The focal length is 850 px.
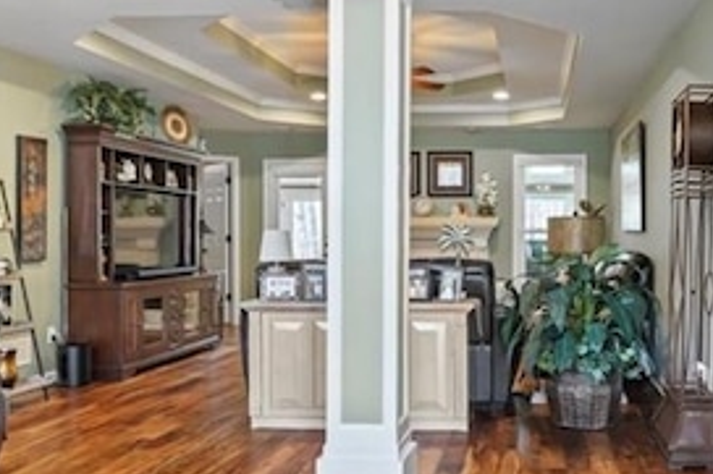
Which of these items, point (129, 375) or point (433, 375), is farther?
point (129, 375)

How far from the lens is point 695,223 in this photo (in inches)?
166

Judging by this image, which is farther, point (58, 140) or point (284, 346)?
point (58, 140)

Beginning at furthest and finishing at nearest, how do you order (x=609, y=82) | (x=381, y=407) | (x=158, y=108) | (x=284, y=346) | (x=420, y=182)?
(x=420, y=182), (x=158, y=108), (x=609, y=82), (x=284, y=346), (x=381, y=407)

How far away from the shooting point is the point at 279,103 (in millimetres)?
9062

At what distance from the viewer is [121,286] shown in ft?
22.8

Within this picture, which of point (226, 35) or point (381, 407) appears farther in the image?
point (226, 35)

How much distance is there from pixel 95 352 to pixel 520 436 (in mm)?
3655

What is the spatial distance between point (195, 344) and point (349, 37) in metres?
5.18

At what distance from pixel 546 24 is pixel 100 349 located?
164 inches

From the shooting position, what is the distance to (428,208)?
31.9 ft

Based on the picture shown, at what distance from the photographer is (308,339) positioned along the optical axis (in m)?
5.00

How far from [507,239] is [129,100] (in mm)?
4470

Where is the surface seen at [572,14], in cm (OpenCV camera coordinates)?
(124, -128, 469)

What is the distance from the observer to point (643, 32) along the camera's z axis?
5.03m

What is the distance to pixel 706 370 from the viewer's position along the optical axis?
4.04 meters

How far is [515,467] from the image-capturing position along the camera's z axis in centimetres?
398

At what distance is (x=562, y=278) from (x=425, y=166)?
516 centimetres

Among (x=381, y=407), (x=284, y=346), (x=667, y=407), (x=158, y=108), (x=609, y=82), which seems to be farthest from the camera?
(x=158, y=108)

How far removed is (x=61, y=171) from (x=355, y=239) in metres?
4.35

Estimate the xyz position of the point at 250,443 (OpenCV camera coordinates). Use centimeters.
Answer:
(-53, 109, 468)

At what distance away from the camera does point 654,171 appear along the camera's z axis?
19.8 ft

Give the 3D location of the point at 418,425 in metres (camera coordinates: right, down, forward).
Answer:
(0.36, 1.05, 4.78)
